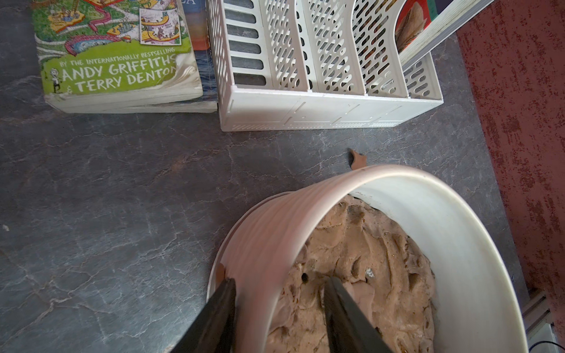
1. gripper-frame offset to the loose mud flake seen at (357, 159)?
right by 13.0 cm, down by 4.0 cm, forward by 24.6 cm
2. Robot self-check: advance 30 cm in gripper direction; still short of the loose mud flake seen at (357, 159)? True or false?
false
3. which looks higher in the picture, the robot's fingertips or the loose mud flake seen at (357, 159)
the loose mud flake seen at (357, 159)
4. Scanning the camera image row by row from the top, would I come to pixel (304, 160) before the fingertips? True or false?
true
